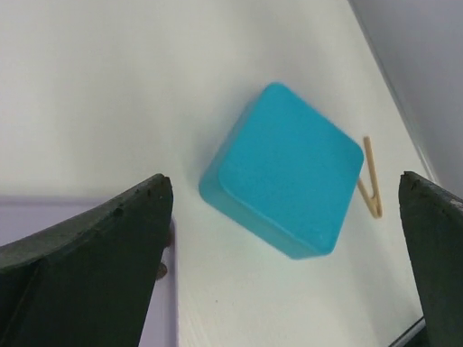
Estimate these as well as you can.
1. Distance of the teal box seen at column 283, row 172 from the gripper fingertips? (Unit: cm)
35 centimetres
